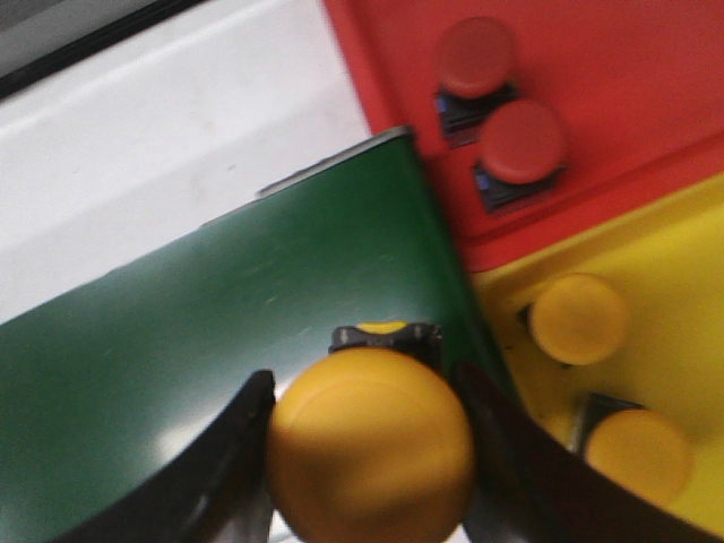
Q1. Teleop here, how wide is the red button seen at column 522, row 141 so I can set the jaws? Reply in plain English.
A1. Approximately 3.6 cm.

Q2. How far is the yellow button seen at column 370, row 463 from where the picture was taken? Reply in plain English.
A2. Roughly 8.8 cm.

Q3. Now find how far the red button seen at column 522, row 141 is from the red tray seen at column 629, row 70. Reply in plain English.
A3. approx 11.9 cm

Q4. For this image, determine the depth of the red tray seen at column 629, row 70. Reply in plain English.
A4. 30.7 cm from the camera.

